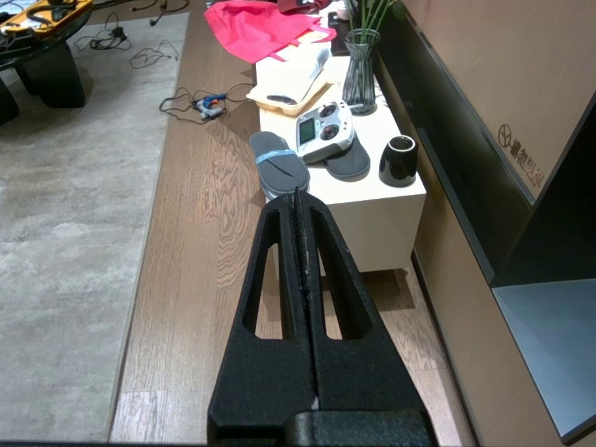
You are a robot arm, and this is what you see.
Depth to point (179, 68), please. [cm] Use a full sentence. The distance between the lens and point (179, 68) is 228.6 centimeters.
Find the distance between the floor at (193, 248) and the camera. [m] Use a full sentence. Looking through the camera, the floor at (193, 248) is about 1.438 meters away.
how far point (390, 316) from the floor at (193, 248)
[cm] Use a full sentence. The segment joining point (390, 316) and the floor at (193, 248) has a length of 68.8 centimeters.
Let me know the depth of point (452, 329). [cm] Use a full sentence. The estimated depth of point (452, 329) from the camera is 109.8 centimeters.
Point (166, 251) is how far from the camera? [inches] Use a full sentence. The distance from the camera to point (166, 251) is 56.4 inches.
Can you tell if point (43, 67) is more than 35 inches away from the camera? Yes.
